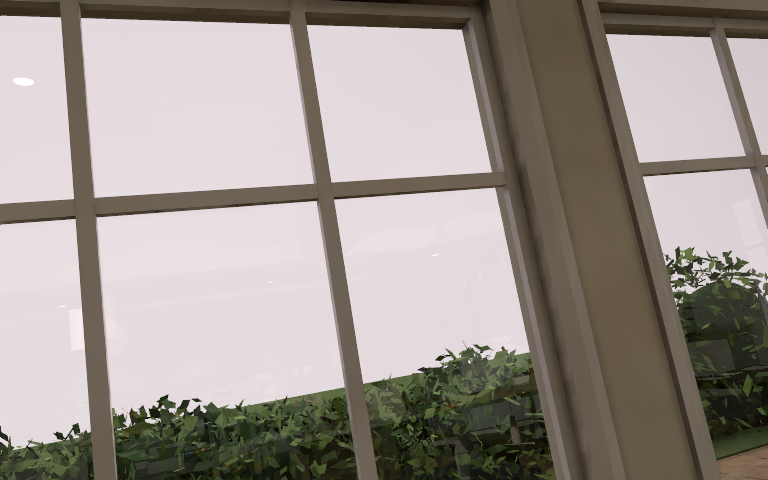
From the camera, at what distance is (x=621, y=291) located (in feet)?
5.427

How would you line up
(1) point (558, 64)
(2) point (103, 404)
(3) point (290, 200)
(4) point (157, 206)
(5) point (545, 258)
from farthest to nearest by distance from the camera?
(1) point (558, 64), (5) point (545, 258), (3) point (290, 200), (4) point (157, 206), (2) point (103, 404)

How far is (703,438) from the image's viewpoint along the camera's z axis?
1.607 metres

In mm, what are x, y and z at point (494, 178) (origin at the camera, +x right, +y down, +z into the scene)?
(314, -175, 1669)

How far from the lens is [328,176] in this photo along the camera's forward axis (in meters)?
1.508

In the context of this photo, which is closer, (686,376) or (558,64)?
(686,376)

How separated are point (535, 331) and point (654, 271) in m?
0.401

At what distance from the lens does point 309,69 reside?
1.561 meters

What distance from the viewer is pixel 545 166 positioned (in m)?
1.648

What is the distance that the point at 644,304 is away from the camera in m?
1.669

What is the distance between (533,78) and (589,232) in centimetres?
48.1

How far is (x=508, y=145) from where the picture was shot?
1.708m

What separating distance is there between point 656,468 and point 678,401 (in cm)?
19.7

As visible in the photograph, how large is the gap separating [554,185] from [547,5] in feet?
1.961

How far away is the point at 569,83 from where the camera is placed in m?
1.770

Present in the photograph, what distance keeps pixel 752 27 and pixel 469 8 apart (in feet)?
3.883

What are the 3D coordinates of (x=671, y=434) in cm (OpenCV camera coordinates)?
(78.3, 52.9, 159.8)

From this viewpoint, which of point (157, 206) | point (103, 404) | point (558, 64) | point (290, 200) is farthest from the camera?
point (558, 64)

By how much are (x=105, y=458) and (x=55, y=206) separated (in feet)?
1.806

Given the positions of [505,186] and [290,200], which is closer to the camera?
[290,200]

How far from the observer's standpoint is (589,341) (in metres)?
1.562

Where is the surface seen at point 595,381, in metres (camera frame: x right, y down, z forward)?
(0.555, 0.371, 1.540)

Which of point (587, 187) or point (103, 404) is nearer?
point (103, 404)
